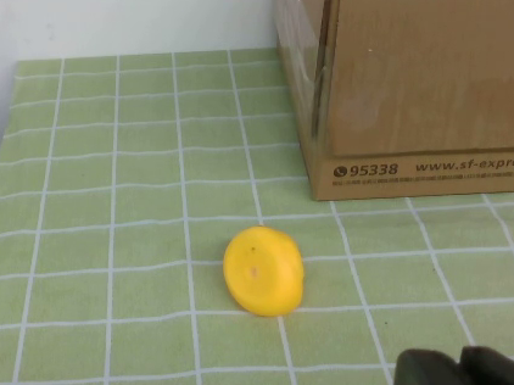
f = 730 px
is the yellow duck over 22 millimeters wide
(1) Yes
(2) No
(1) Yes

